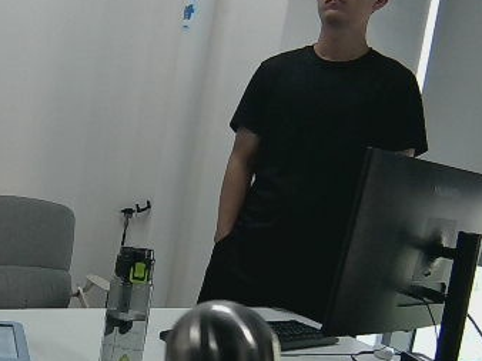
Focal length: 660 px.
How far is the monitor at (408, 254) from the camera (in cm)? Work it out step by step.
Real size ~ 31.6 cm
Edge pixels: (390, 331), (431, 162)
Apparent size = sqrt((431 - 390)**2 + (331 - 162)**2) = 174 px
Depth = focal length * real size / apparent size = 660 * 31.6 / 174 = 119.9 cm
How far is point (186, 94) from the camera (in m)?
2.664
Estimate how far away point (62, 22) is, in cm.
260.6
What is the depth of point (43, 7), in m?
2.562
